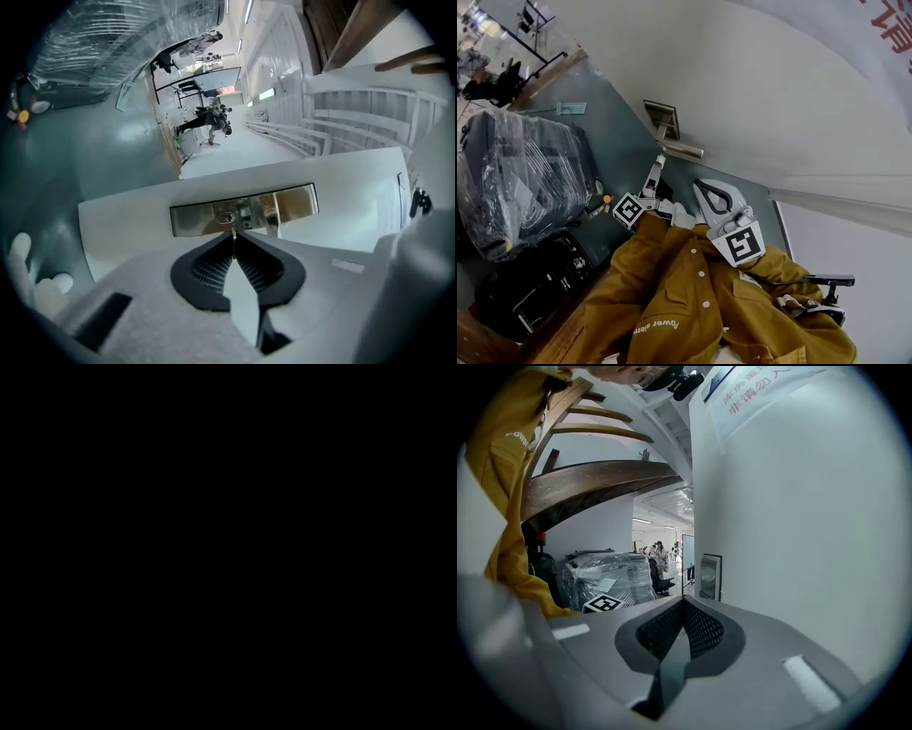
Input: Guess how far the lock plate at [285, 204] is from the lens.
Output: Approximately 19.1 centimetres.
Input: Work out how far the small oval keyhole at [225, 216] is from the camera's viewpoint.
Output: I'd estimate 19.2 centimetres.
Input: Please identify which of the spot at pixel [143, 122] and the spot at pixel [180, 149] is nearest the camera.
Output: The spot at pixel [143, 122] is closer.
Input: Is it the spot at pixel [295, 207] or the spot at pixel [278, 136] that's closer to the camera?
Output: It's the spot at pixel [295, 207].
Input: How far is the spot at pixel [149, 105] from me, looking through this camera?
Output: It's about 120.7 centimetres away.
